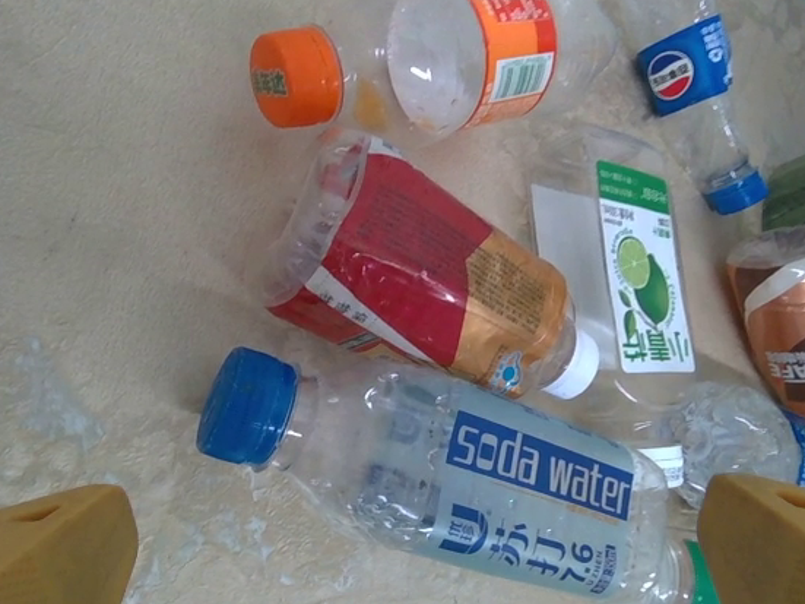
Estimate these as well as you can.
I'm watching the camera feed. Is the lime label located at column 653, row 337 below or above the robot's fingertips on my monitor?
above

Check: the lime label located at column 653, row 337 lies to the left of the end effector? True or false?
false

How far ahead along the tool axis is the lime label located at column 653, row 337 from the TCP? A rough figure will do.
around 6 in

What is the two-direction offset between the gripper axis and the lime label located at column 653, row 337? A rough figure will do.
4 in to the right / 2 in down

